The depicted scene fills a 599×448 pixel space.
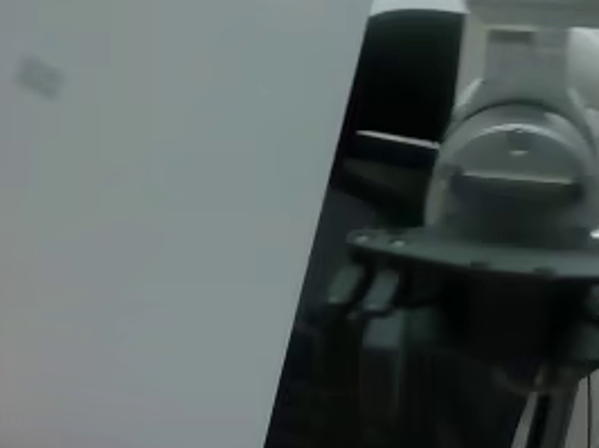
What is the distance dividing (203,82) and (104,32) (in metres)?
0.074

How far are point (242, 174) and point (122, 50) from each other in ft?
0.373

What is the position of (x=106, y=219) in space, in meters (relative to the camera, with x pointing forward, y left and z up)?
(0.900, 0.127, 0.002)

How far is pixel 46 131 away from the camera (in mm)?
895

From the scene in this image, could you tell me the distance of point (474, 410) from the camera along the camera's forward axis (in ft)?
6.173

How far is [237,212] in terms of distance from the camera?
35.49 inches

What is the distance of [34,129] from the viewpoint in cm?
89.5

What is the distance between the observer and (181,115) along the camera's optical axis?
0.898 metres

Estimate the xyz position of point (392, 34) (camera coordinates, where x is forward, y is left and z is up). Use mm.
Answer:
(2031, -138, 280)

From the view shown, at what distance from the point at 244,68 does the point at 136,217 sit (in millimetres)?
121

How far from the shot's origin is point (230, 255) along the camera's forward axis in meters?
0.902

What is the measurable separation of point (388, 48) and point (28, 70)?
3.923 ft

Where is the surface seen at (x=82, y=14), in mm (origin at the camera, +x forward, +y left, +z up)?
(890, 143, 138)

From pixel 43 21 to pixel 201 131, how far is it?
5.04 inches

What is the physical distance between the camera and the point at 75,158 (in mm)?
897

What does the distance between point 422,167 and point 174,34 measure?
115.0cm

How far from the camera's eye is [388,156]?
2.037 meters

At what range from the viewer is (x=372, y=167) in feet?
6.716
